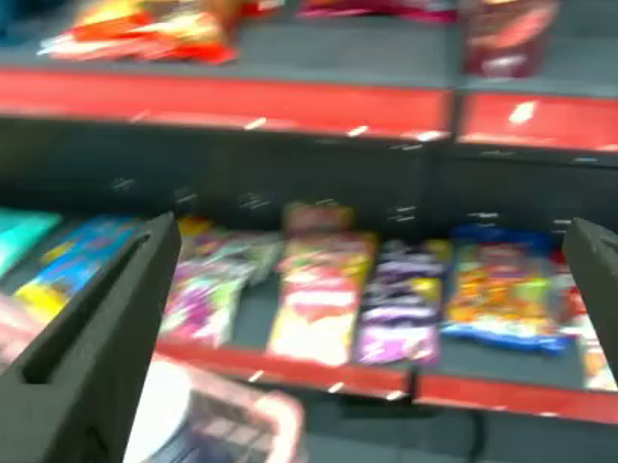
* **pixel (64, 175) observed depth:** 0.958 m
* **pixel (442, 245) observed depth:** 0.819 m
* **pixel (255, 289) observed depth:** 0.806 m
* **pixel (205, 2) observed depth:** 0.483 m
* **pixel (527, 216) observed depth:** 0.813 m
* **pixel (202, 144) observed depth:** 0.838 m
